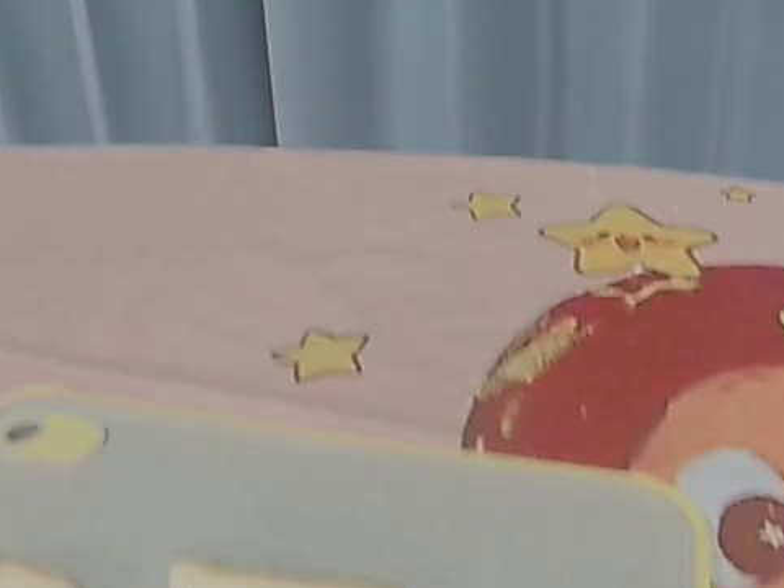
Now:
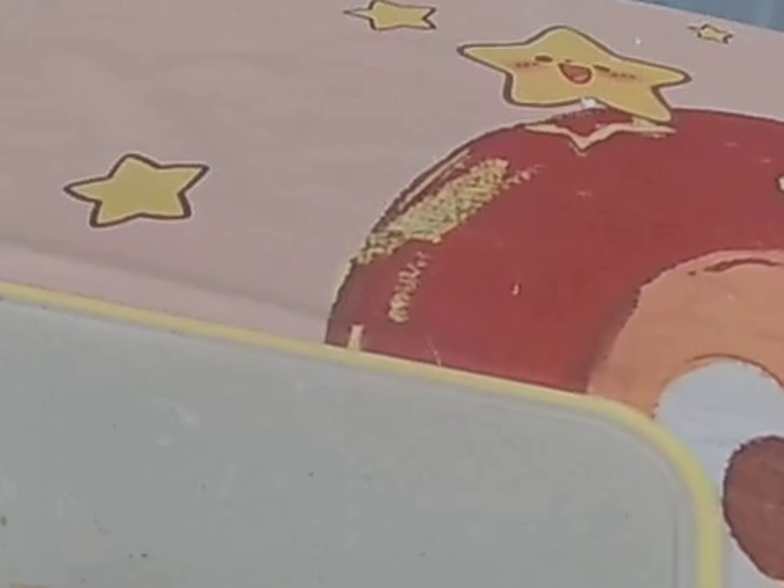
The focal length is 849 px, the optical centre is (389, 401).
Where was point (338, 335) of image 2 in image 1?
[469, 445]
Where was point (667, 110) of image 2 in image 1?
[697, 267]
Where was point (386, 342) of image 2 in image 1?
[500, 447]
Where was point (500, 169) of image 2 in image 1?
[572, 326]
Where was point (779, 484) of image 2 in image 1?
[757, 522]
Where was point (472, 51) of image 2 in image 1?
[549, 231]
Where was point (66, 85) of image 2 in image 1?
[255, 275]
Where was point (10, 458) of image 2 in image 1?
[274, 526]
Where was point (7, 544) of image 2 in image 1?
[280, 573]
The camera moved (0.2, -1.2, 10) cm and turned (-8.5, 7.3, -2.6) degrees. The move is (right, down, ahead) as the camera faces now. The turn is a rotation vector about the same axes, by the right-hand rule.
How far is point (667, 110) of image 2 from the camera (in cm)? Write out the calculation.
In image 1: (697, 267)
Lens distortion: too large to triangulate
Estimated depth ≈ 27.4 cm
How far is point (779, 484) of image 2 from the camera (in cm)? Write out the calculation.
In image 1: (757, 522)
Lens distortion: too large to triangulate
Estimated depth ≈ 15.5 cm
